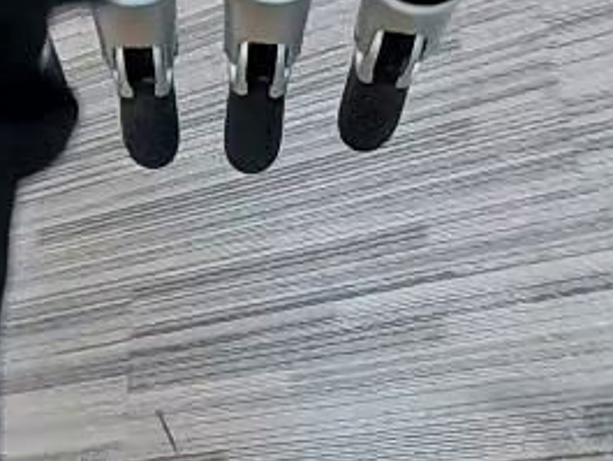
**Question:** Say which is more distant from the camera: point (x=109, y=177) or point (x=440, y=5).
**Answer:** point (x=109, y=177)

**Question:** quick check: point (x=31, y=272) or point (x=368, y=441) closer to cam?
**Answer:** point (x=368, y=441)

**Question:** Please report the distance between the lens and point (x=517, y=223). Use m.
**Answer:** 0.692

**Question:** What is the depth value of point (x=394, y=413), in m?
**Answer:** 0.646

